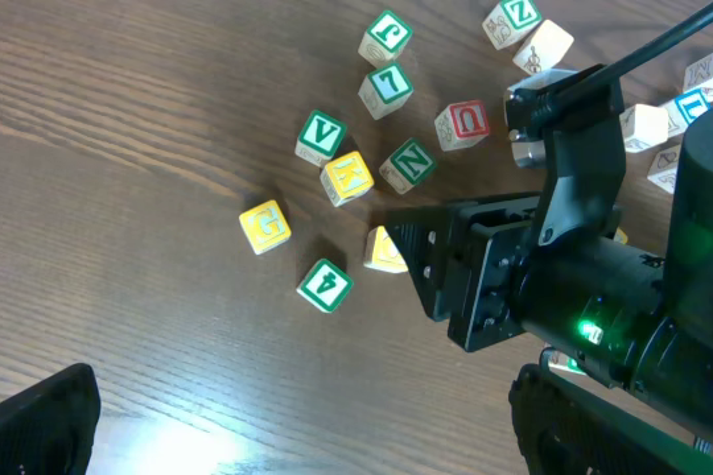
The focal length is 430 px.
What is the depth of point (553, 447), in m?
0.078
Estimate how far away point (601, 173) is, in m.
0.189
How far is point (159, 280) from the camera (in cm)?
33.6
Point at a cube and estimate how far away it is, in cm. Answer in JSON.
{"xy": [326, 284], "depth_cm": 31.8}
